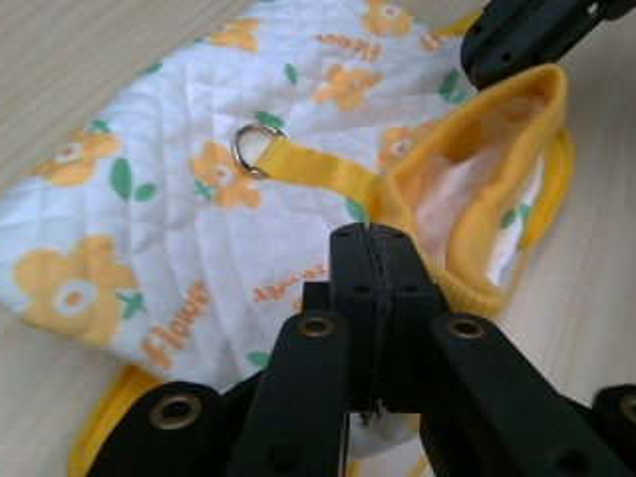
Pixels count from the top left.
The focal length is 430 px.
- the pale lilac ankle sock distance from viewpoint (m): not in the image
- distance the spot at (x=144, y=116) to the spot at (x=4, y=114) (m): 0.082
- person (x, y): not in view
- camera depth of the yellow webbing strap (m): 0.161
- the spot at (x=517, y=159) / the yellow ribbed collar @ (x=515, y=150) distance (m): 0.003
